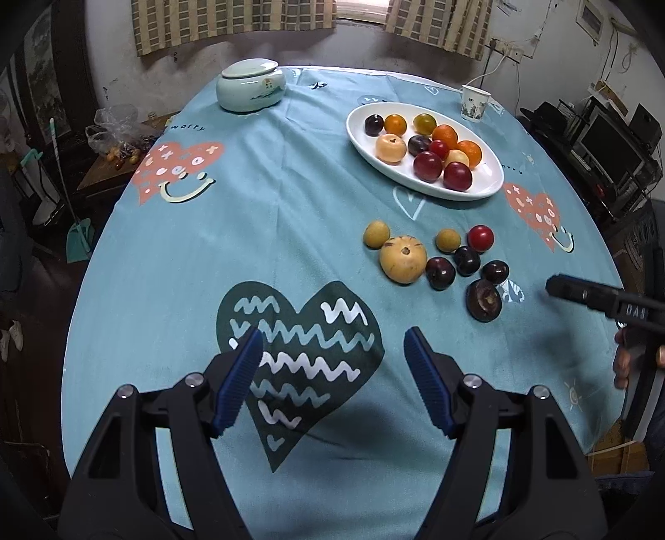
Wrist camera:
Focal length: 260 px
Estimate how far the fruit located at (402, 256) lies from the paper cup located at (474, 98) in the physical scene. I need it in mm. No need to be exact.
488 millimeters

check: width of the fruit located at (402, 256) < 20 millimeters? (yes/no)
no

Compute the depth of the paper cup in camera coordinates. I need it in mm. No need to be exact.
418 millimeters

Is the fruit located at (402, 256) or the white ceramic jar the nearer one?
the fruit

